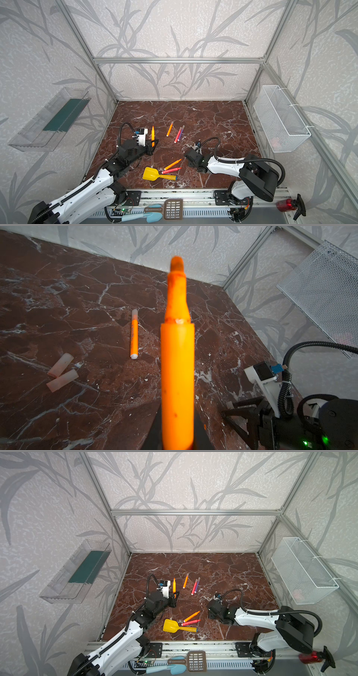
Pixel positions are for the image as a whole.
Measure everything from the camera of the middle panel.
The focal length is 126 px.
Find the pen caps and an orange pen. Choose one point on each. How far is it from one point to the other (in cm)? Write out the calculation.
Pen caps: pixel (63, 380), depth ≈ 19.6 cm
Orange pen: pixel (177, 371), depth ≈ 5.2 cm
Gap across the image ≈ 18.7 cm
Depth gap = 19.6 − 5.2 = 14.4 cm
Distance = √(gap across the image² + depth gap²) = √(18.7² + 14.4²) = 23.6 cm
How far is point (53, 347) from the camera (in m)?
0.222
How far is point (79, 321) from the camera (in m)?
0.268
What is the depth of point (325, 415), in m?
0.153
